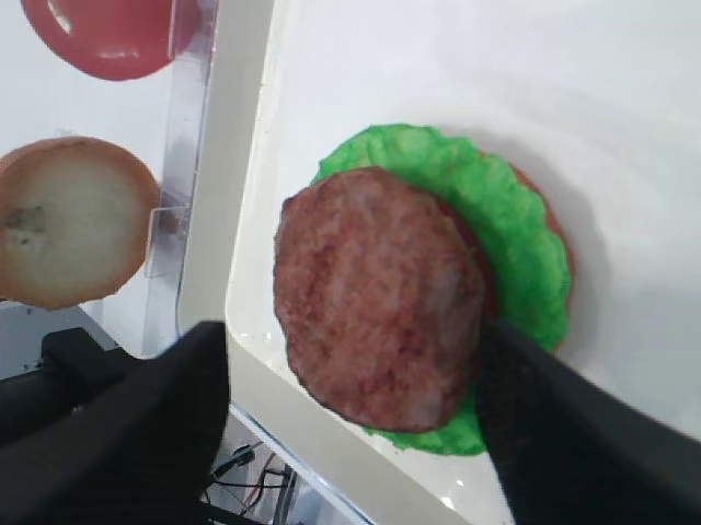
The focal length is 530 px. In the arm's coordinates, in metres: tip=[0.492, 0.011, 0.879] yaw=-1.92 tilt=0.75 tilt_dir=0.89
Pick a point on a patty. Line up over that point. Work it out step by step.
Patty: at (380, 284)
Where the gripper would land: (448, 316)
Offset right in the picture ≈ -0.023 m
Offset up in the picture ≈ 0.007 m
Picture right, in the arm's axes = (cos(yaw), sin(yaw)) = (cos(-1.92), sin(-1.92)) = (-0.342, -0.940)
Picture up, in the arm's axes = (-sin(yaw), cos(yaw)) = (0.940, -0.342)
Move = offset right × picture right + offset up × picture up = -0.023 × (-0.342, -0.940) + 0.007 × (0.940, -0.342) = (0.014, 0.019) m
New position = tip + move = (0.492, 0.011) + (0.014, 0.019) = (0.506, 0.030) m
Length of the move = √(0.014² + 0.019²) = 0.024 m
Lined up to begin with (within 0.02 m)? 0.024 ≥ 0.02, so no
